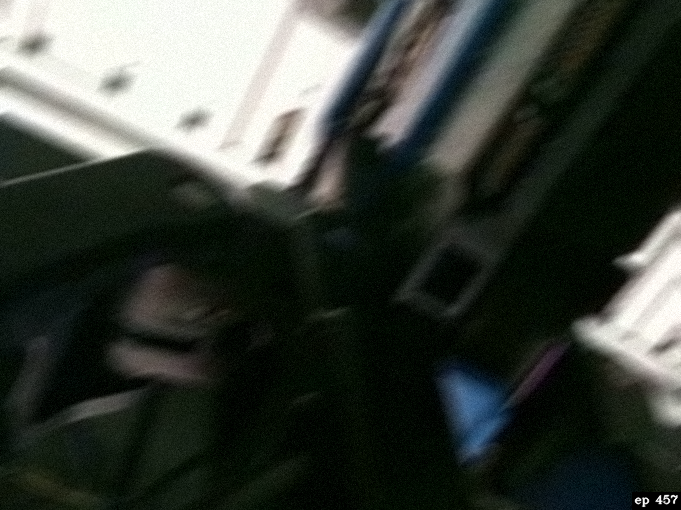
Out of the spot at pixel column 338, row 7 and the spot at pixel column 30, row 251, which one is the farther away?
spot at pixel column 338, row 7
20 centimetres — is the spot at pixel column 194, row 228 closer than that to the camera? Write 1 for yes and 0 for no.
1
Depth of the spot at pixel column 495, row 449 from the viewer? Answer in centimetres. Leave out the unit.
12.6
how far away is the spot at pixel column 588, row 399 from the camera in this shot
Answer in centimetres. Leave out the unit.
11.4
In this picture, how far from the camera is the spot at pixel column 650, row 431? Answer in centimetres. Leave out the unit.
11.2
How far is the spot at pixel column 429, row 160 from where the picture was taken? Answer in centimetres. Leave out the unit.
13.0
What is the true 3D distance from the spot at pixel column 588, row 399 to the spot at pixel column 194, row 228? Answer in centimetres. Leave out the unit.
5.4
